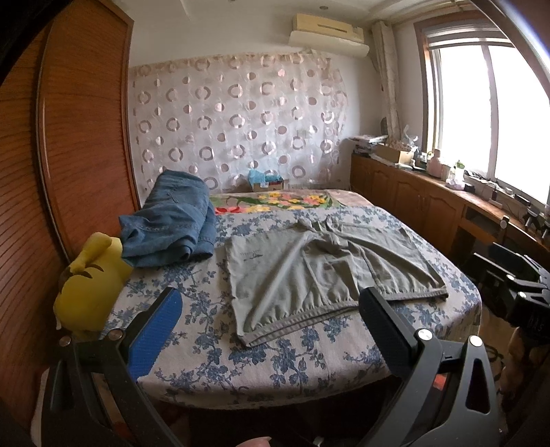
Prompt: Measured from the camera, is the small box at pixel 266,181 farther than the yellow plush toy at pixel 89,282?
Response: Yes.

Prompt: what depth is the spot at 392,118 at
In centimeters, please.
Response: 163.4

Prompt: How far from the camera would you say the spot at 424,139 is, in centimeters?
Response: 142.4

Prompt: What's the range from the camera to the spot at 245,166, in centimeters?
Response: 201.3

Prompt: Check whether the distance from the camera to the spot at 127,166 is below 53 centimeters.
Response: No.

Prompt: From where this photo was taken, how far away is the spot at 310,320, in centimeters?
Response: 25.9

